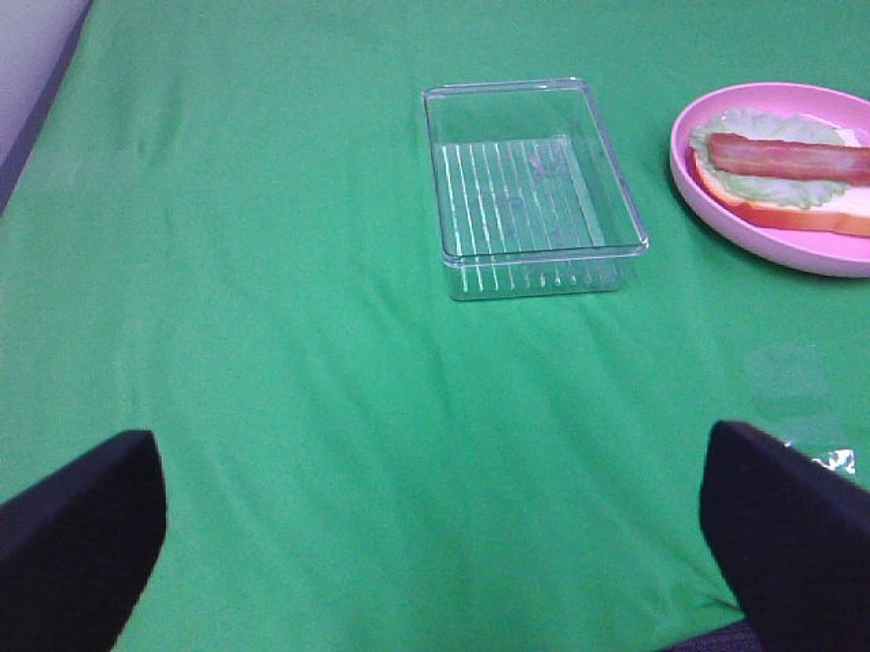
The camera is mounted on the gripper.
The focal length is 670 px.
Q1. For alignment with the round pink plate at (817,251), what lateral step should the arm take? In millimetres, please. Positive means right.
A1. 261

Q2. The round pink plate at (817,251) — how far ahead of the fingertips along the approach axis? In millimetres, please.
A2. 326

